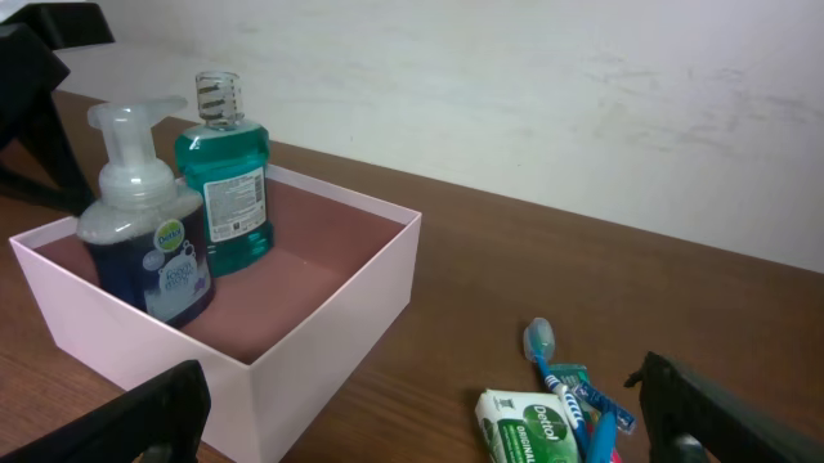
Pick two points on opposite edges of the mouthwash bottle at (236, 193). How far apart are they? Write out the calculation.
Actual span ≈ 17.2 cm
Edge pixels: (198, 74), (258, 259)
Span in pixels = sqrt((258 - 198)^2 + (259 - 74)^2) = 194 px
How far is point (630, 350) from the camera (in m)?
0.359
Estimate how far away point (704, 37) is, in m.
0.458
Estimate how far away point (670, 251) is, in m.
0.529
